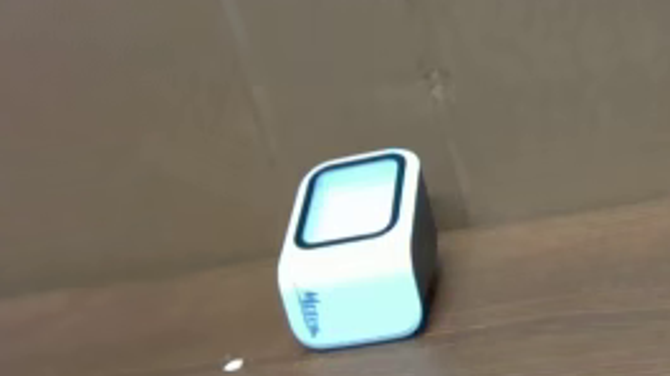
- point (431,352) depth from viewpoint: 49.3 cm
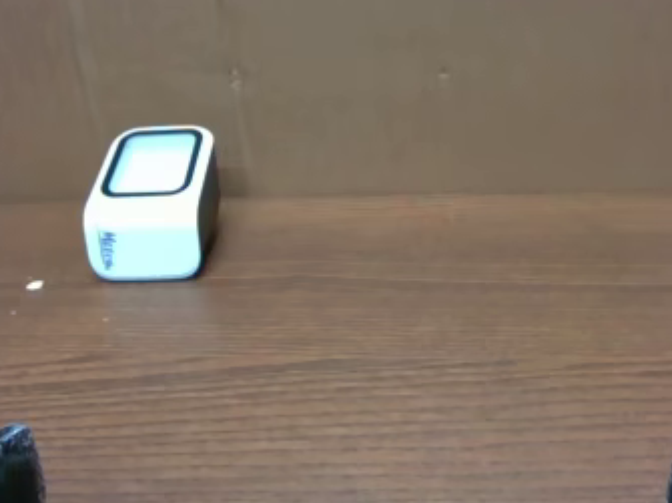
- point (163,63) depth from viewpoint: 60.5 cm
